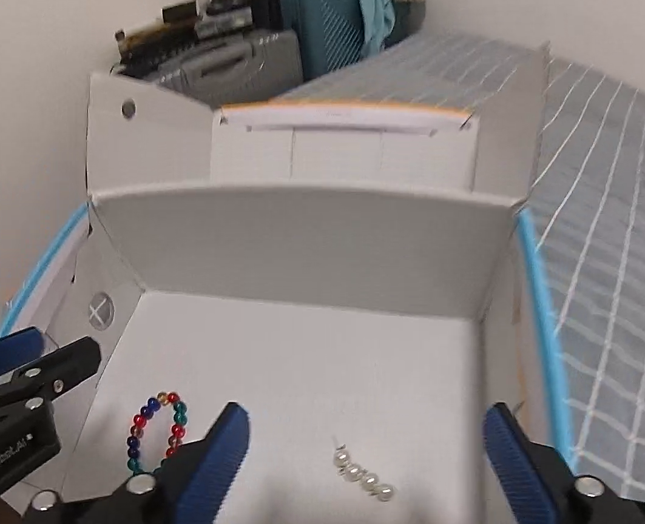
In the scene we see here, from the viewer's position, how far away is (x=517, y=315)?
18.7cm

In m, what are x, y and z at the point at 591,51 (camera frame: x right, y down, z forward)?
(0.722, -0.644, 0.735)

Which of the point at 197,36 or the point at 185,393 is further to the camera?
the point at 197,36

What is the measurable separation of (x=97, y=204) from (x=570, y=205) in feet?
1.762

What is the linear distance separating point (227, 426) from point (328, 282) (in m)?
0.204

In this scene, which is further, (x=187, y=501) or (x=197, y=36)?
(x=197, y=36)

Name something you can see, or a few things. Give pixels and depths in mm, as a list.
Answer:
- pearl earring (363, 476): 211 mm
- box (300, 235): 266 mm

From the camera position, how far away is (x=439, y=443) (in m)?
0.222

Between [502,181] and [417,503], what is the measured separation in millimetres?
249

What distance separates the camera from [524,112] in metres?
0.222

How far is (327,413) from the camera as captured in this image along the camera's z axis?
0.250 meters

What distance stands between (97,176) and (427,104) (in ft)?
2.014

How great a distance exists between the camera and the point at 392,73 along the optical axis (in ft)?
2.717

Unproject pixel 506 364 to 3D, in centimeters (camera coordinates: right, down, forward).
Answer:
(11.0, 6.0, 19.9)

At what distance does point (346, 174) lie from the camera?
0.455 meters

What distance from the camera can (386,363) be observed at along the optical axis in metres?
0.273

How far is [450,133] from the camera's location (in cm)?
42.0

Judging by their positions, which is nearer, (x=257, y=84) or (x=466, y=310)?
(x=466, y=310)
